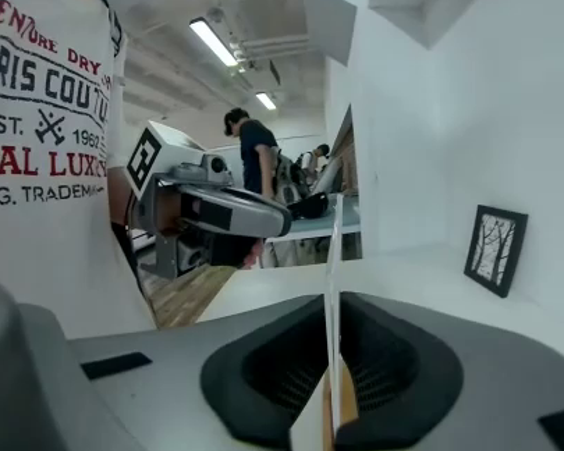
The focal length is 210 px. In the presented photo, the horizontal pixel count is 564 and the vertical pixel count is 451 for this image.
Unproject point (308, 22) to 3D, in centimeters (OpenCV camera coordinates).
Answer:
(5.3, -77.4, 59.5)

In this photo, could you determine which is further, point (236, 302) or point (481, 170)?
point (236, 302)

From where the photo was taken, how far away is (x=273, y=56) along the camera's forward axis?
248.3 centimetres

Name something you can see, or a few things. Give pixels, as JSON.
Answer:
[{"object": "holder", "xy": [334, 255]}]

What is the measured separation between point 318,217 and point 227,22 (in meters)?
2.872

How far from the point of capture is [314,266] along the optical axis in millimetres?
555

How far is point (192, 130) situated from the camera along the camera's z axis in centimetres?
490.1

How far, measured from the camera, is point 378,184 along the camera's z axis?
492 mm

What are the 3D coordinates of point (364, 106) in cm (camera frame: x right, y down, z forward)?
(22.7, -34.8, 51.8)

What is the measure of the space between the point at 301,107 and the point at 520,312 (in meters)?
5.495

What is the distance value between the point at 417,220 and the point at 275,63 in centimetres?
384.3

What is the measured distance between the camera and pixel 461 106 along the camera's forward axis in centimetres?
30.3

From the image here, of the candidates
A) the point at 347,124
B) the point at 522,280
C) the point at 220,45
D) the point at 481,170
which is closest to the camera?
the point at 522,280

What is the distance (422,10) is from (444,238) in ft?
2.228

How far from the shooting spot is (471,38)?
0.201 meters

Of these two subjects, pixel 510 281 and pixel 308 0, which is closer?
pixel 510 281

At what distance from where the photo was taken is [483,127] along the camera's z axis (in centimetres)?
25.4

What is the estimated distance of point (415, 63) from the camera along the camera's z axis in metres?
0.380
